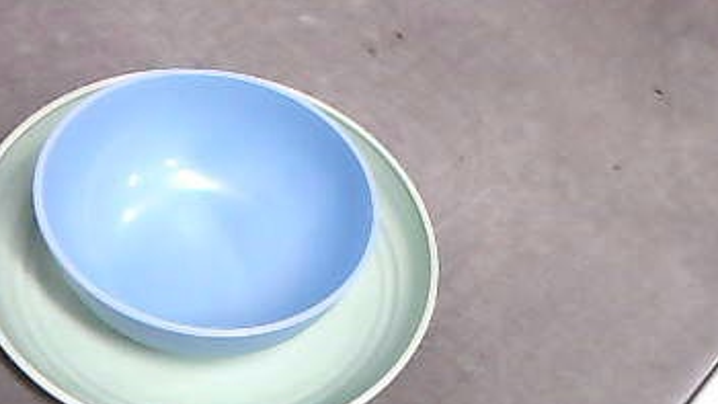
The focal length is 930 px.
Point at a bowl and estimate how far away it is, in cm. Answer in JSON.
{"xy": [204, 206], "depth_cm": 44.2}
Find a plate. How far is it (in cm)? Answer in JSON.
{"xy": [376, 333], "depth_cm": 41.7}
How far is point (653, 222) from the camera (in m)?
0.511
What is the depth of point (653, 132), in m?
0.554
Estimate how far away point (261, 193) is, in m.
0.440
